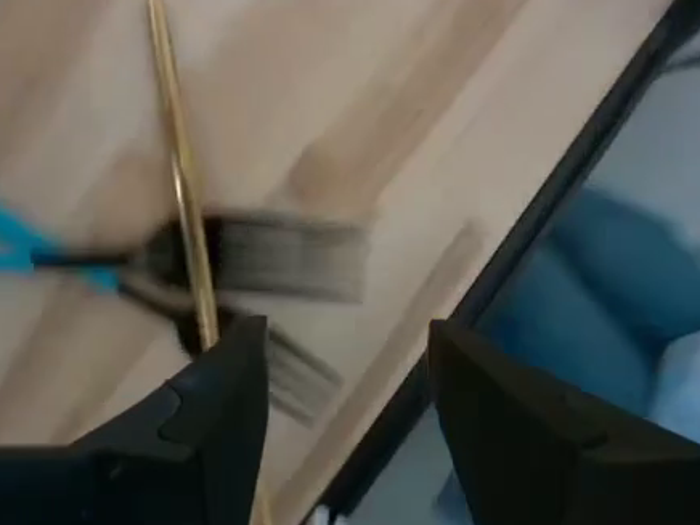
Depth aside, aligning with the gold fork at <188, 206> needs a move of 1.7 inches to the left and 0.6 inches up.
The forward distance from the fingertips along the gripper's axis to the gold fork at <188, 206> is 2.1 inches.
